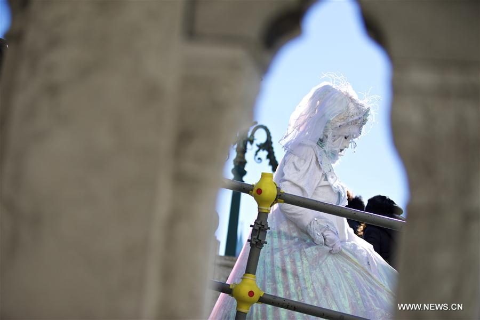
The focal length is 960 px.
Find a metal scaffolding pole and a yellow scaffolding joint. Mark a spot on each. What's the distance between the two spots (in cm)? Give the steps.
Metal scaffolding pole: at (323, 207), depth: about 429.7 cm
Yellow scaffolding joint: at (246, 292), depth: about 430.3 cm
Gap across the image: about 51.3 cm
Depth gap = 430.3 - 429.7 = 0.6 cm
Total distance = sqrt(gap across the image^2 + depth gap^2) = sqrt(51.3^2 + 0.6^2) = 51.3 cm
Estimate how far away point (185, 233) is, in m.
2.94
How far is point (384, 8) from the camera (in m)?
2.98
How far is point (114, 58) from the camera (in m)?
2.96
